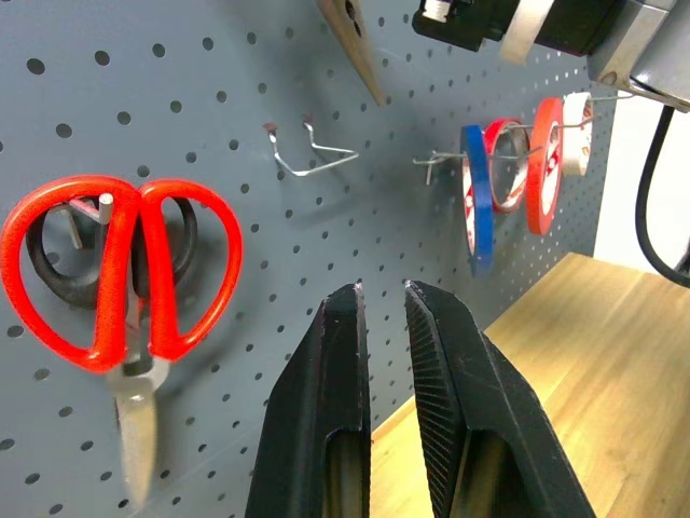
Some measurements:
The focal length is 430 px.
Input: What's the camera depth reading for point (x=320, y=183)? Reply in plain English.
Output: Relative to the camera, point (x=320, y=183) sits at a depth of 268 millimeters.
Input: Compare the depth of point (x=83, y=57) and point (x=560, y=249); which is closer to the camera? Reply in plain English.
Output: Looking at point (x=83, y=57) and point (x=560, y=249), the camera sits closer to point (x=83, y=57).
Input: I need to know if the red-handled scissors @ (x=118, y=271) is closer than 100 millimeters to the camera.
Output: No
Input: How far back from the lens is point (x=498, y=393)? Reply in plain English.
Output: The distance between the camera and point (x=498, y=393) comes out to 65 millimeters.
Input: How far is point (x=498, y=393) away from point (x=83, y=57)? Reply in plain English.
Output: Measured in 3D, the distance from point (x=498, y=393) to point (x=83, y=57) is 197 millimeters.
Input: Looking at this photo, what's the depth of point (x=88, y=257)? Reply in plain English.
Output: The image puts point (x=88, y=257) at a depth of 187 millimeters.
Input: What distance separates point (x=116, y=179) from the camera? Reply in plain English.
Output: The depth of point (x=116, y=179) is 171 millimeters.
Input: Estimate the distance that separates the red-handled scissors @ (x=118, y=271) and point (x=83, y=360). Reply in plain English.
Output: The distance of the red-handled scissors @ (x=118, y=271) from point (x=83, y=360) is about 48 millimeters.
